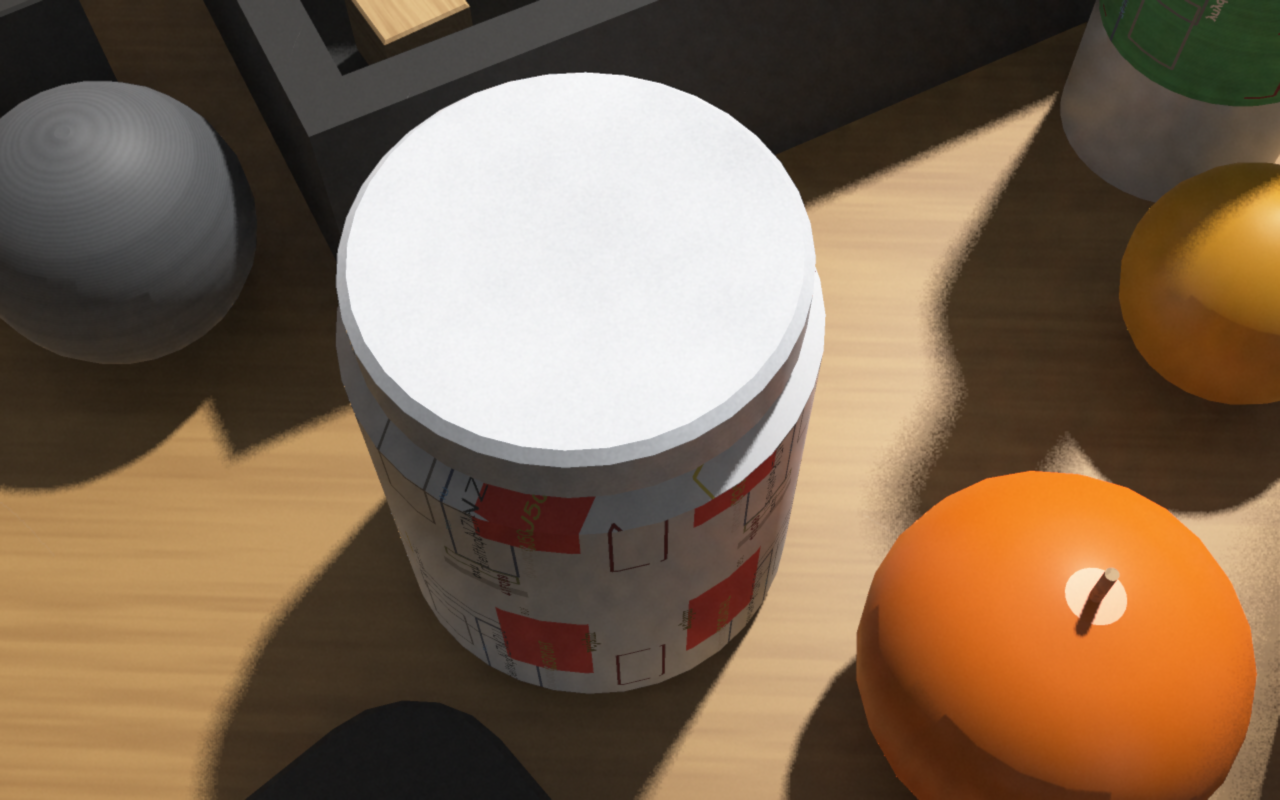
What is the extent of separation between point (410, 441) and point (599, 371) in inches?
1.44

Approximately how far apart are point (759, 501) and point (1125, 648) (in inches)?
2.70

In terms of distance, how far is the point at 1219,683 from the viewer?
25.4cm

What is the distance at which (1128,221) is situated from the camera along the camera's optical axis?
1.246ft

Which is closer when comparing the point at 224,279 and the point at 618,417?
the point at 618,417

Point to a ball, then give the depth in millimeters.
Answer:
(119,223), 310 millimeters

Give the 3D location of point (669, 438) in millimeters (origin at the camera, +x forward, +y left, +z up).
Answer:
(225, -5, -6)

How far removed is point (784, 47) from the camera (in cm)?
35.5

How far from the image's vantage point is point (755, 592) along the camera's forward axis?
306mm

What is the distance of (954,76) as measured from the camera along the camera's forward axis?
0.404m

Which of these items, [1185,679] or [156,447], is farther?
[156,447]

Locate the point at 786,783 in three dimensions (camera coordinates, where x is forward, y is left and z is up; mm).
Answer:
(307, -32, -83)

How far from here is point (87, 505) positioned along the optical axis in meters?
0.341

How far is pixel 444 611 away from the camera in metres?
0.305

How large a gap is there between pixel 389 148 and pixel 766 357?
4.83 inches

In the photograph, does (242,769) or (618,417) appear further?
(242,769)

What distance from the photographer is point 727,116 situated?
25.7 centimetres

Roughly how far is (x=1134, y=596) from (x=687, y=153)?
112 millimetres
